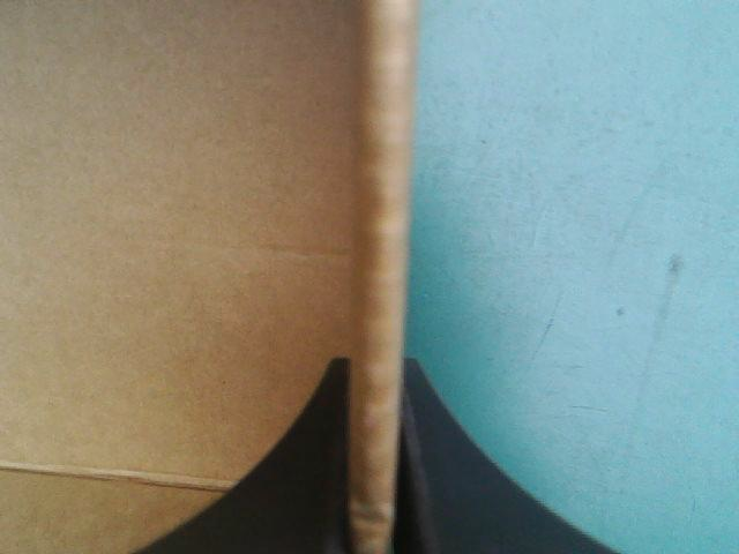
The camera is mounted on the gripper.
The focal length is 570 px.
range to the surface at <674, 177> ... 30.6 centimeters.
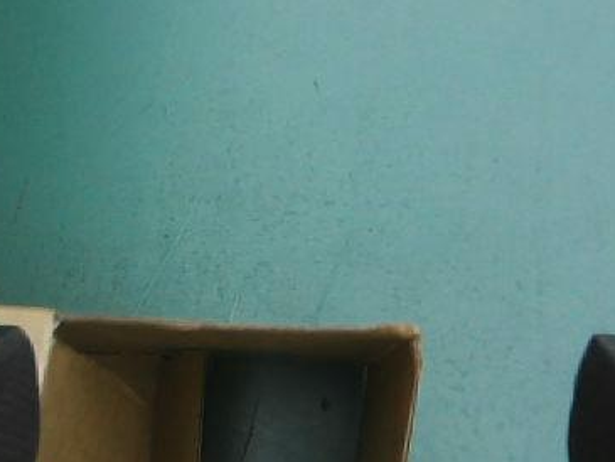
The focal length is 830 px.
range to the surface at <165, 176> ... 44.1 centimeters.
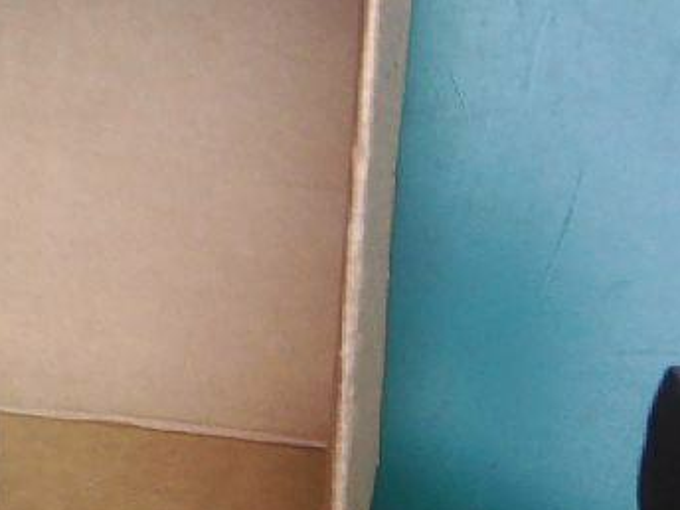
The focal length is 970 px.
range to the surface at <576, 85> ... 30.6 centimeters.
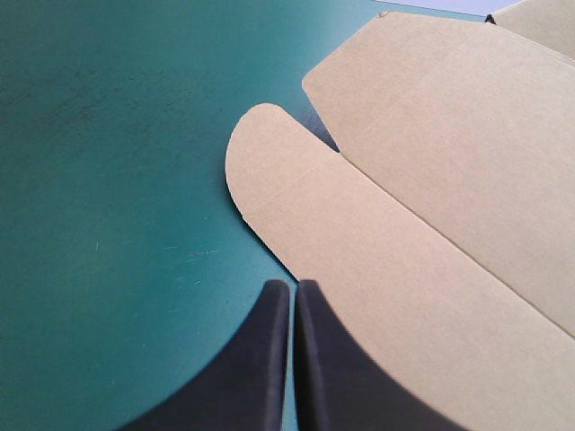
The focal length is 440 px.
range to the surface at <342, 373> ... 7.6 centimeters.
